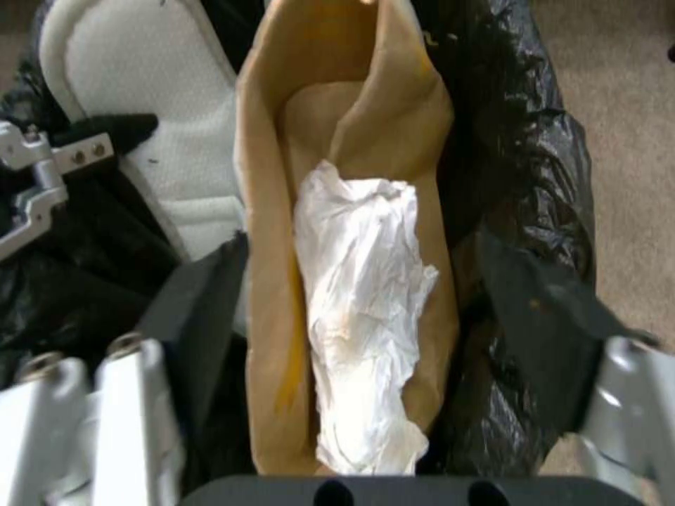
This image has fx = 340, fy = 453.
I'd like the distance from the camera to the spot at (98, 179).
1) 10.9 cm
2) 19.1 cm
2)
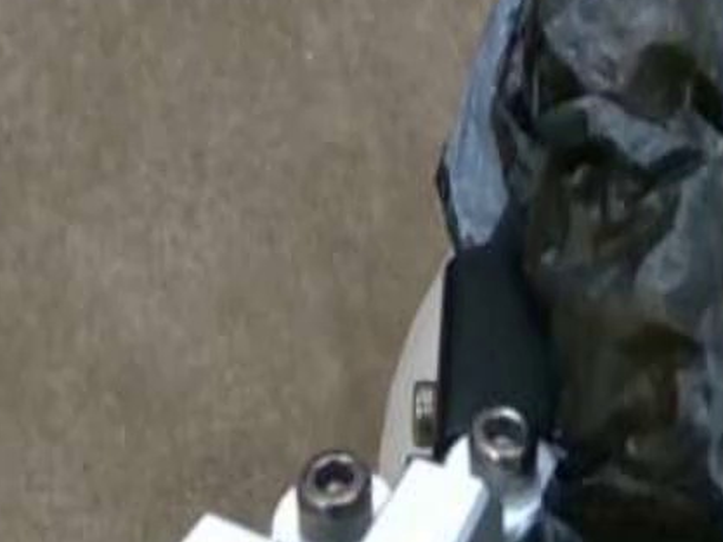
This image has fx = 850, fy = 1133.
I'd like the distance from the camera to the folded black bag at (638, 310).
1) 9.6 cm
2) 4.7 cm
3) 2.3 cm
1)
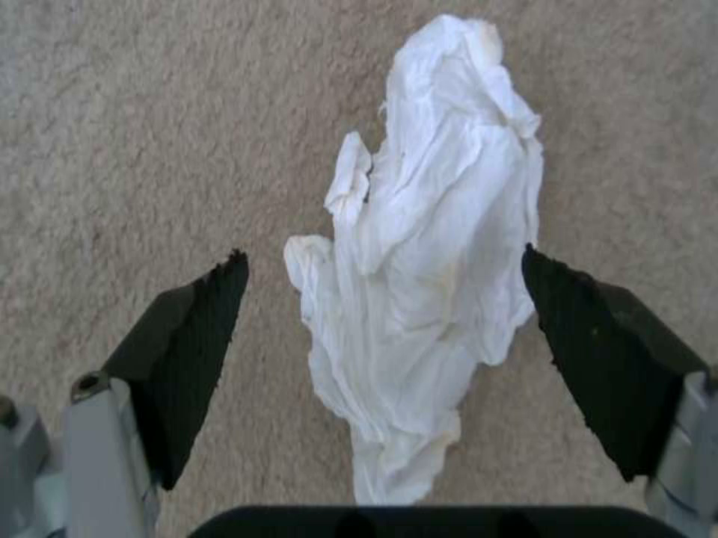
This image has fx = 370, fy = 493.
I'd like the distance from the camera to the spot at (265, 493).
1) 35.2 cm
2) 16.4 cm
2)
